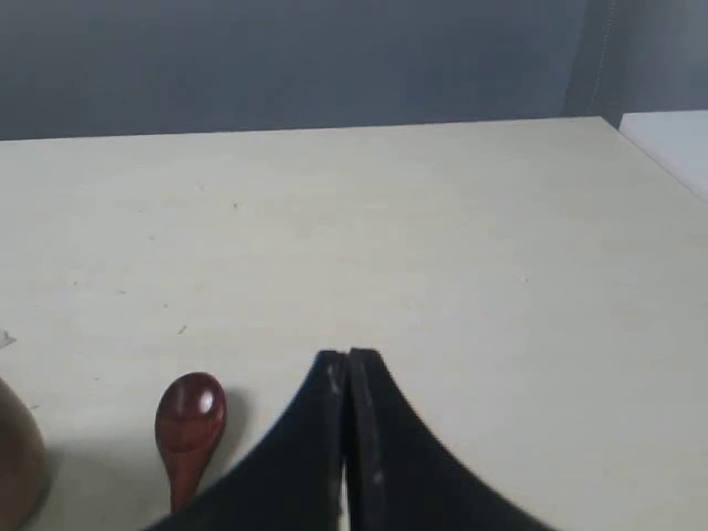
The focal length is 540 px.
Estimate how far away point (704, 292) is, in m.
0.41
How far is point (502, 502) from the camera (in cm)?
6.5
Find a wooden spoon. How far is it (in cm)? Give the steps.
Pixel: (190, 419)
Endpoints: (155, 427), (212, 453)
Apparent size = √((212 - 155)² + (453 - 427)²) = 63 px
Actual size ≈ 3.5 cm
Distance from the camera = focal length × actual size / apparent size = 540 × 3.5 / 63 = 30.0 cm
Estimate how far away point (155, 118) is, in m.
0.93
